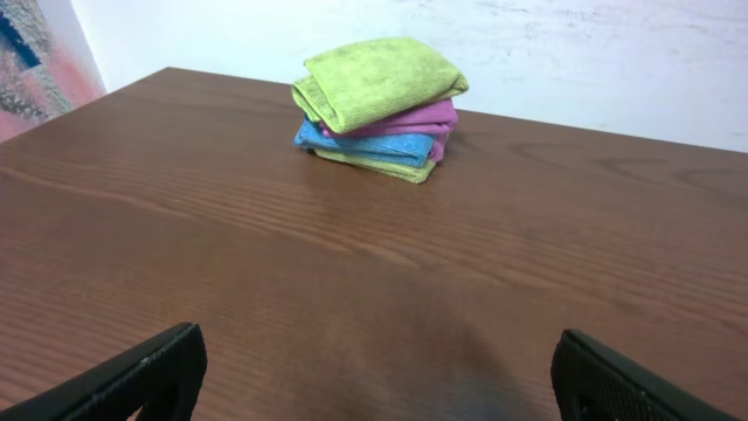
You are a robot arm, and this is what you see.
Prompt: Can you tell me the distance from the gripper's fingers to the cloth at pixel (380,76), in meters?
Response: 0.346

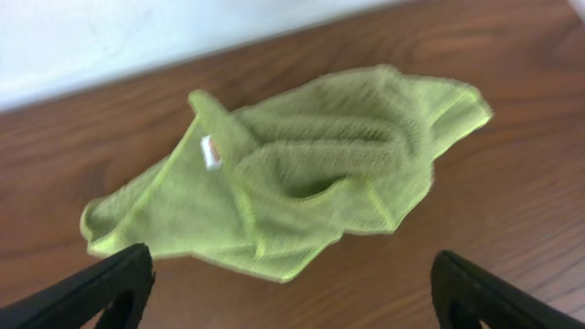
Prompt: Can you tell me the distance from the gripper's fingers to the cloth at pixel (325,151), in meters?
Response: 0.099

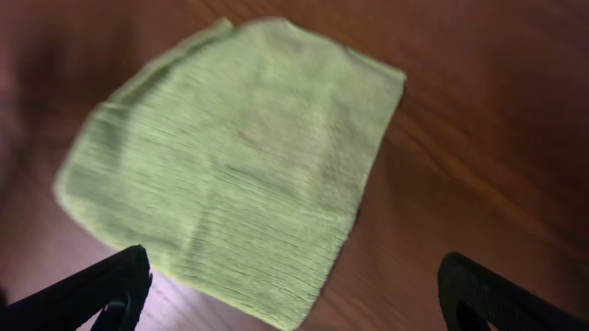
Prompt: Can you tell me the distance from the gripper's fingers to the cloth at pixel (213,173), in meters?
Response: 0.239

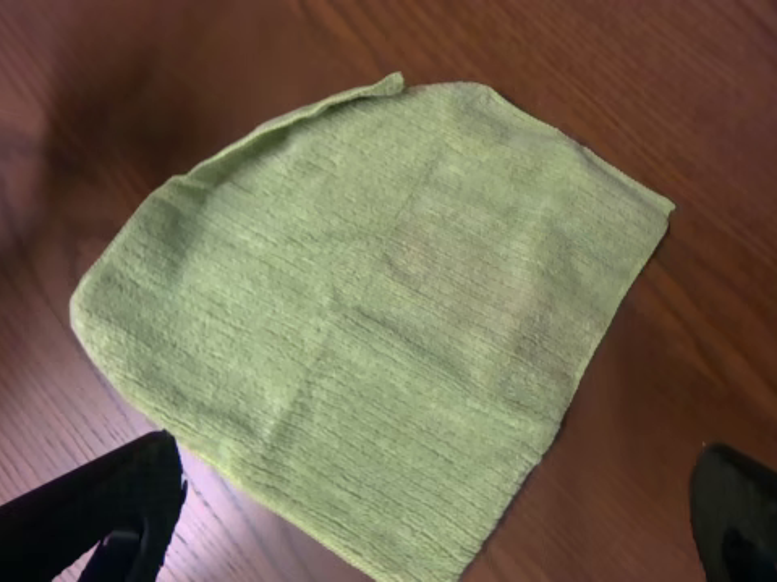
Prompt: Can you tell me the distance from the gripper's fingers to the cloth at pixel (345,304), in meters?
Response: 0.247

